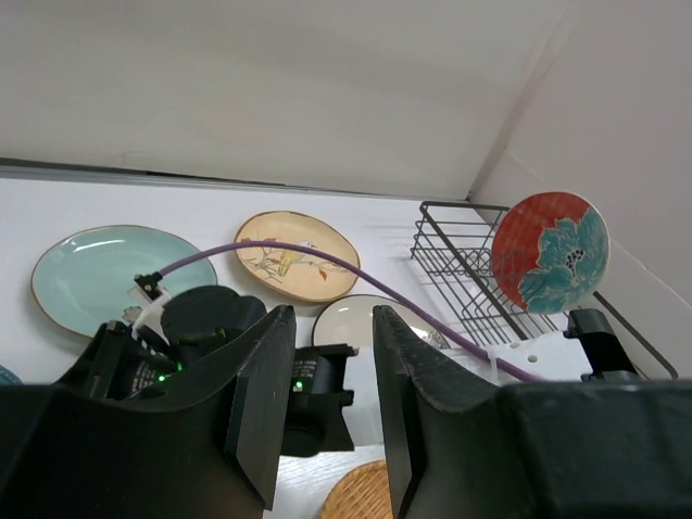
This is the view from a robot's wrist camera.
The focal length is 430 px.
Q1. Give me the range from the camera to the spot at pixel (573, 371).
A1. Approx. 28.9 centimeters

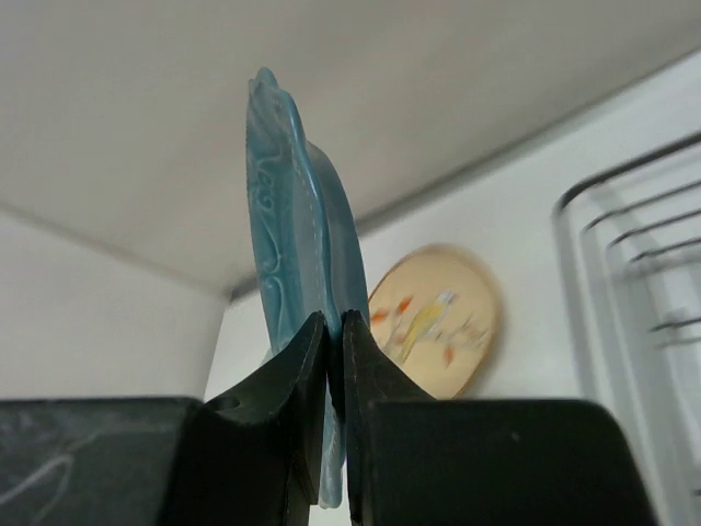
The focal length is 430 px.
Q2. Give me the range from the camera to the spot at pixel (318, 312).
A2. Approx. 14.0 centimeters

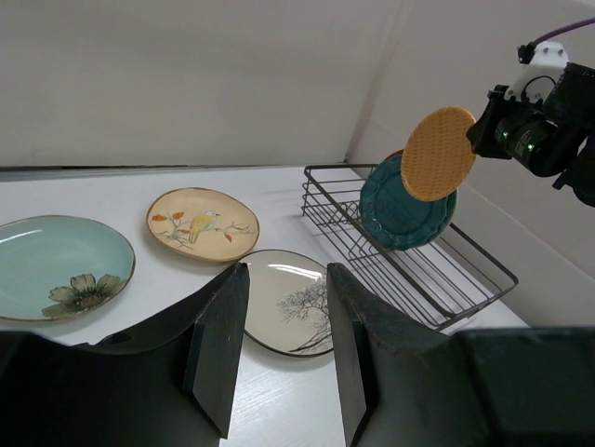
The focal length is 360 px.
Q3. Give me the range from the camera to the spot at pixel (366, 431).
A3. Approx. 7.5 centimeters

